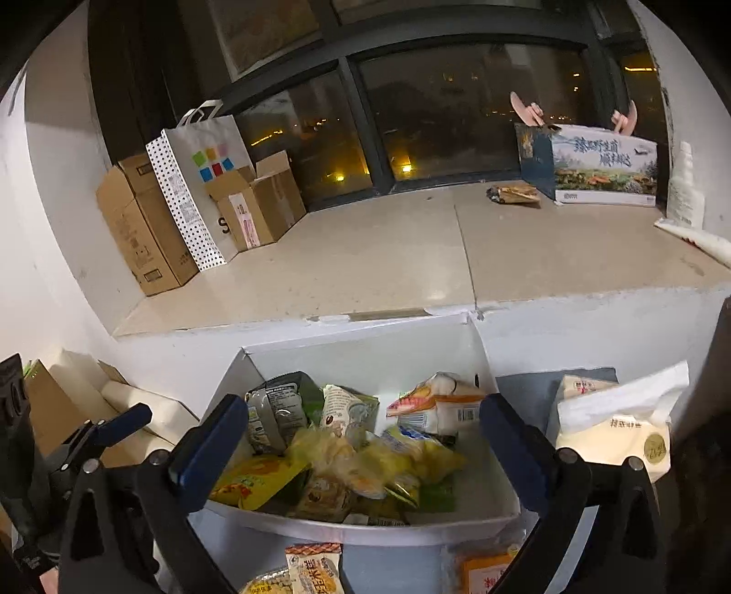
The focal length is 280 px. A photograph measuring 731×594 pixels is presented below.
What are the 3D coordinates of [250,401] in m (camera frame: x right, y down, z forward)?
(-0.128, 0.100, 0.298)

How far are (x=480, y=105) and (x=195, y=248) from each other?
2.706ft

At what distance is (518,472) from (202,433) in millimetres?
102

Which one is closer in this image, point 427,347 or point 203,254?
point 427,347

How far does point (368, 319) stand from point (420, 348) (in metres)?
0.065

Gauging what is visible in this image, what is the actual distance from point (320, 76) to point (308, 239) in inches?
19.14

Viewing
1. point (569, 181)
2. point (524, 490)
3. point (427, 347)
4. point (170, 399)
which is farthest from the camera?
point (170, 399)

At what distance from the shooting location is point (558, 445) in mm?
170

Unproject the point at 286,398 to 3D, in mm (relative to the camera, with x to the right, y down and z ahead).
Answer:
(-84, 94, 302)

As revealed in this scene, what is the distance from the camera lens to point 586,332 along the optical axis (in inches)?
9.59

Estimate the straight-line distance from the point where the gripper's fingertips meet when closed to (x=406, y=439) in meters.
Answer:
0.128

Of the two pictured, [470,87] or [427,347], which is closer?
[427,347]

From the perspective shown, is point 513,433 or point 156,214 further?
point 156,214

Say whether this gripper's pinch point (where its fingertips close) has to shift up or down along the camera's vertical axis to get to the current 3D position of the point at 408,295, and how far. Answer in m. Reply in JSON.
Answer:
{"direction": "up", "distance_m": 0.059}

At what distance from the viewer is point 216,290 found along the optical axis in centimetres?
51.2

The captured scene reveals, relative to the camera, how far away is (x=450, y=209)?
1.645 feet

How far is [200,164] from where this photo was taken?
0.552 m

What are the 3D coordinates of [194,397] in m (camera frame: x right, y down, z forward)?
(-0.414, 0.203, 0.592)

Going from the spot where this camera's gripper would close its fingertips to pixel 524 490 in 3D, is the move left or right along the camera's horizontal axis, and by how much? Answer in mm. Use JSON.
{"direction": "right", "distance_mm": 49}

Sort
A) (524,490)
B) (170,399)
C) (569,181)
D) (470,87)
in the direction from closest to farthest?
1. (524,490)
2. (569,181)
3. (470,87)
4. (170,399)

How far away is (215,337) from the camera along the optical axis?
0.400m

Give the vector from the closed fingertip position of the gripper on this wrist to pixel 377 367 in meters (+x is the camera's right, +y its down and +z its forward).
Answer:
(0.019, 0.024, 0.196)

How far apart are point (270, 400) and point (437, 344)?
19.7 centimetres

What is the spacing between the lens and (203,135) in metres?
0.541

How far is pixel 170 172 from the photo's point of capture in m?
0.492

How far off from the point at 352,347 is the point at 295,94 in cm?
73.9

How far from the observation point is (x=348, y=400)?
1.022 ft
